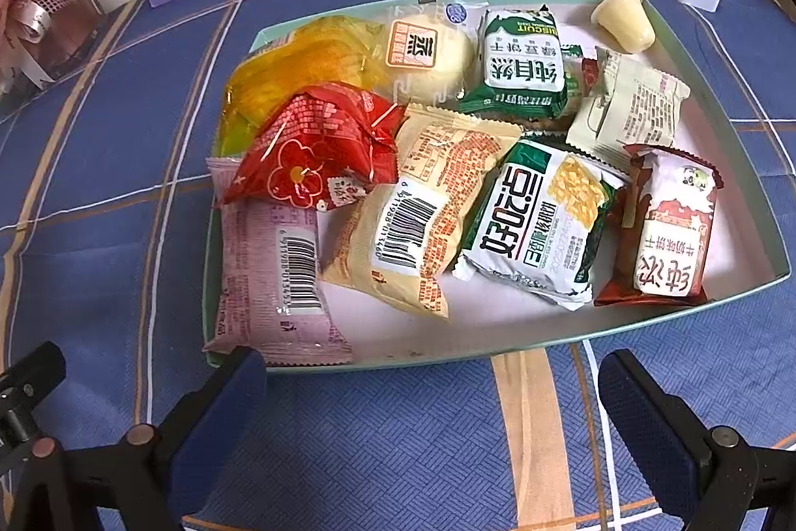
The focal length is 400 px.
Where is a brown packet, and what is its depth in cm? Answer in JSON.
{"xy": [398, 239], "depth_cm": 16.3}
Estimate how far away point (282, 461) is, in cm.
15.9
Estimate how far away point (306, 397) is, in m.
0.171
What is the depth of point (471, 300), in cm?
18.4
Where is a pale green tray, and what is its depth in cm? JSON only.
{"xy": [746, 177], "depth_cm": 17.4}
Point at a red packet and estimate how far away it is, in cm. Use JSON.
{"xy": [329, 145], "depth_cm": 15.5}
